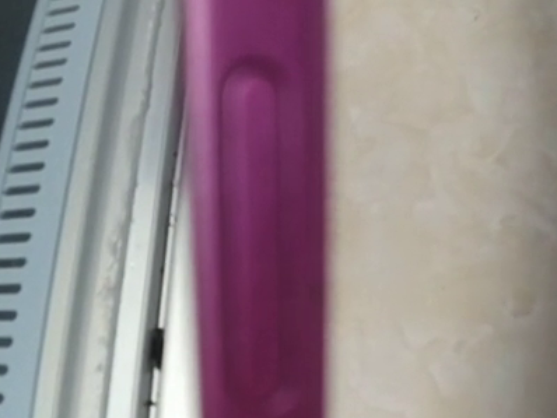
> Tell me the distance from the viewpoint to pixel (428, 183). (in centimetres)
24.8cm
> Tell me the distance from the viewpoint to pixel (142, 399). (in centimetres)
23.8cm
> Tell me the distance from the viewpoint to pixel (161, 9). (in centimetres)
31.4cm
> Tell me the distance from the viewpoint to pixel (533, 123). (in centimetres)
24.9cm
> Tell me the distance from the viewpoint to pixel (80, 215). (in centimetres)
27.4cm
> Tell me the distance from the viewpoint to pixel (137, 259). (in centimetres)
26.0cm
